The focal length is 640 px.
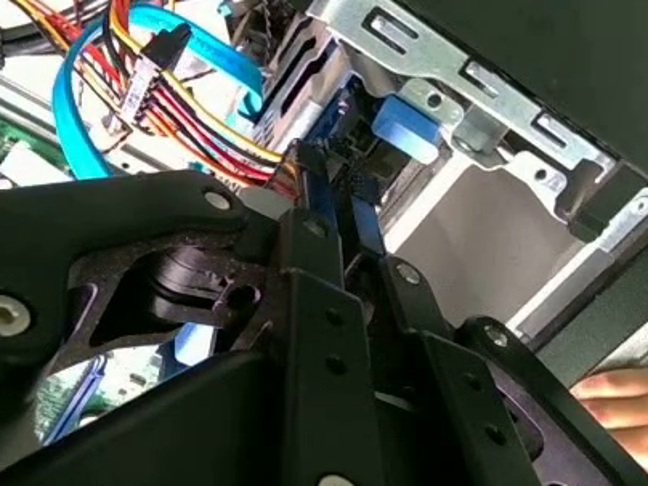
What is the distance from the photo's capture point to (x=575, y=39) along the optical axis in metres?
0.135

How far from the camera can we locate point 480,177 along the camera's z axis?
274 mm

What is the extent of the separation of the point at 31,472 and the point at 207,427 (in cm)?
2.1

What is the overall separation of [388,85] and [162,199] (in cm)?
7.5

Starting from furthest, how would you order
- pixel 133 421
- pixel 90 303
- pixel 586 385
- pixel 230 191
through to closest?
pixel 586 385, pixel 230 191, pixel 90 303, pixel 133 421

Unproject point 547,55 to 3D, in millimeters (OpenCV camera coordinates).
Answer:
(47, -40, 137)

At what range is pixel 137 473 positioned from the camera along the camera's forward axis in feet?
0.213

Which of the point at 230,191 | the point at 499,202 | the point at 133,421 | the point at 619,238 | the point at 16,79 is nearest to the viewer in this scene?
the point at 133,421

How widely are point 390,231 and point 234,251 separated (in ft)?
0.251

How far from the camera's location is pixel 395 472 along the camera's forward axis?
0.082m

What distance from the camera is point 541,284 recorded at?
0.180 meters

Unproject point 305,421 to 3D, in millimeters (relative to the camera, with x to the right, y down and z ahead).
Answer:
(-2, 20, 72)

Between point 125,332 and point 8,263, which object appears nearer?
point 8,263

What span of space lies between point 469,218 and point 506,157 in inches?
4.06

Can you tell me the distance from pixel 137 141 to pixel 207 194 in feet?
0.714

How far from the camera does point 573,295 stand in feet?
0.578

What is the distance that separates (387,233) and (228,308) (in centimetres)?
7.6

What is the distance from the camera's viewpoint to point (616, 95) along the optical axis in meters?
0.142

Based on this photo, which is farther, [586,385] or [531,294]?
[586,385]

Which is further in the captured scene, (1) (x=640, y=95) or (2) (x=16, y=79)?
(2) (x=16, y=79)

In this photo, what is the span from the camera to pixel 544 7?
13.1 centimetres

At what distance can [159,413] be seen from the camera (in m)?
0.073

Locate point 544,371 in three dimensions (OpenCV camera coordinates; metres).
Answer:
(0.041, 0.024, 0.120)
